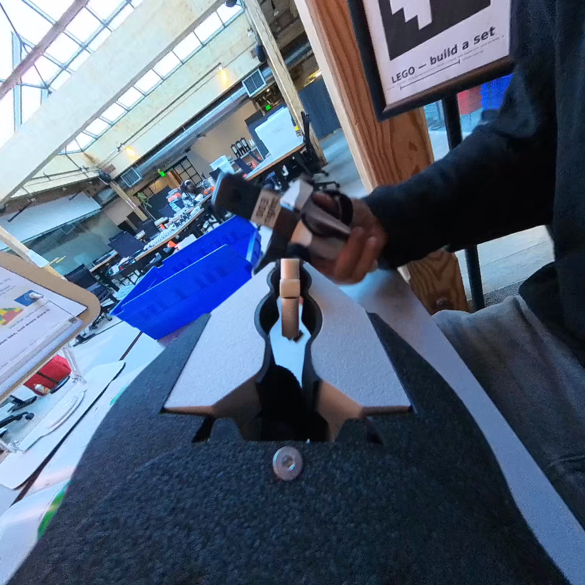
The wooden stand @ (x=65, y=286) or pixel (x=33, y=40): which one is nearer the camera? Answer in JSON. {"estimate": "wooden stand @ (x=65, y=286)"}
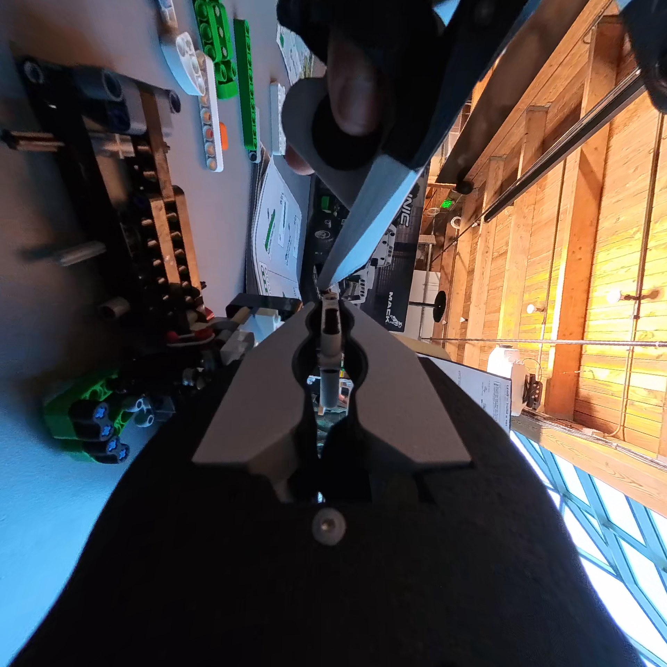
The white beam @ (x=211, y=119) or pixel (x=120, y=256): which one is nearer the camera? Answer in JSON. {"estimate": "pixel (x=120, y=256)"}
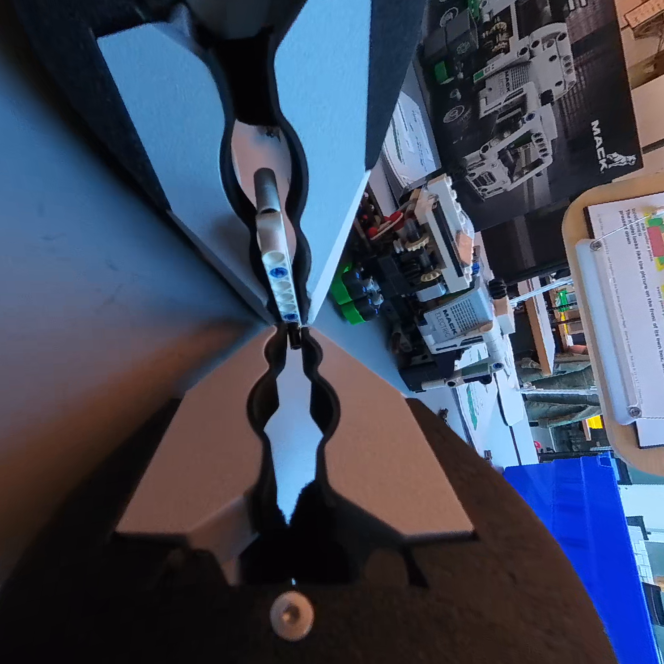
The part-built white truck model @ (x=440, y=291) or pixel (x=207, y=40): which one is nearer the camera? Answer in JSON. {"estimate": "pixel (x=207, y=40)"}
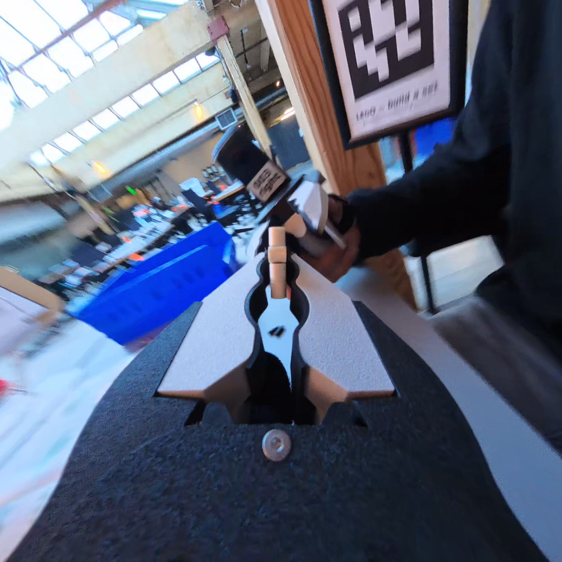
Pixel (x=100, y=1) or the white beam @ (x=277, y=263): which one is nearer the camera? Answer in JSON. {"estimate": "white beam @ (x=277, y=263)"}
